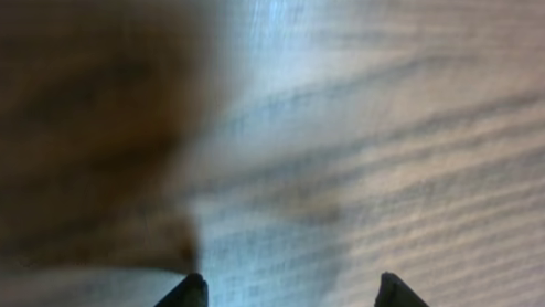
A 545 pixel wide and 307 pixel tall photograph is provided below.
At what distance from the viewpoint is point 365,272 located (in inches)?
4.71

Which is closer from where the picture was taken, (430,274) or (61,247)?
(61,247)

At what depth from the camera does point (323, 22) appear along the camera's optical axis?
9.3 centimetres

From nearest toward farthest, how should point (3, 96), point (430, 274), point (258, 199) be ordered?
point (3, 96)
point (258, 199)
point (430, 274)

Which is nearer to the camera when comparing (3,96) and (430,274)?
(3,96)

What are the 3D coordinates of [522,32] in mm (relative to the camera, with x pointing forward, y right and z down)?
(108, 77, -37)

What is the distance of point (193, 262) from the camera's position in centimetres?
10.4

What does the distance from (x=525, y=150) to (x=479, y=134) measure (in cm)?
2.2

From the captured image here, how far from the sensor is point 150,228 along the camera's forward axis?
3.87 inches

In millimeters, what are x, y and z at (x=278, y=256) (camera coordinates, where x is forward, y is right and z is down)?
(110, 2, 32)

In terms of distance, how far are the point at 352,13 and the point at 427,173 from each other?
56mm

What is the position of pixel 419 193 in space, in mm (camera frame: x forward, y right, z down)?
(116, 48, 13)

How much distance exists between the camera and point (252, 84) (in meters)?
0.094

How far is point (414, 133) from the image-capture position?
0.357 feet

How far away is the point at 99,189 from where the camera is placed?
92 millimetres

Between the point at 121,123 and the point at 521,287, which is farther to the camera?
the point at 521,287

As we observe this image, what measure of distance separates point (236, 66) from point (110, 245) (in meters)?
0.058

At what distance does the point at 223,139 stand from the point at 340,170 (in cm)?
3.6

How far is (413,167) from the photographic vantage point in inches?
4.41

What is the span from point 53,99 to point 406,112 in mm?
93

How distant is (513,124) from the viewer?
0.382 feet

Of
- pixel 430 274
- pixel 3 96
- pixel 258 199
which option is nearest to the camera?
pixel 3 96

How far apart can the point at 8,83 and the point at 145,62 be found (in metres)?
0.030
